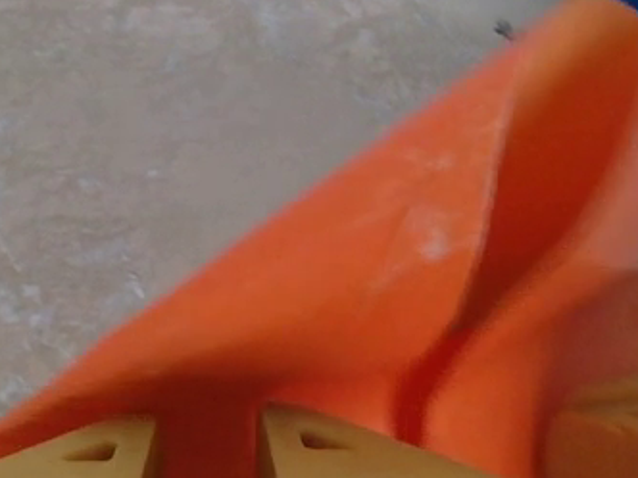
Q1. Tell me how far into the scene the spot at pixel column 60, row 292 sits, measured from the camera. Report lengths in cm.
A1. 25.5 centimetres

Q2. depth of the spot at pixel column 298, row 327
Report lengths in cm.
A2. 8.7 centimetres

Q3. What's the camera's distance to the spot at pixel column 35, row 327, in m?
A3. 0.248 metres

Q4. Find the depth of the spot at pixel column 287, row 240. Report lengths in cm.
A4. 8.9 centimetres

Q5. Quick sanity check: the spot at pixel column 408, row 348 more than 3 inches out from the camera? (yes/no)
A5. yes

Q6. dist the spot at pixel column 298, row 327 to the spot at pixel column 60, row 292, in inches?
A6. 7.4 inches

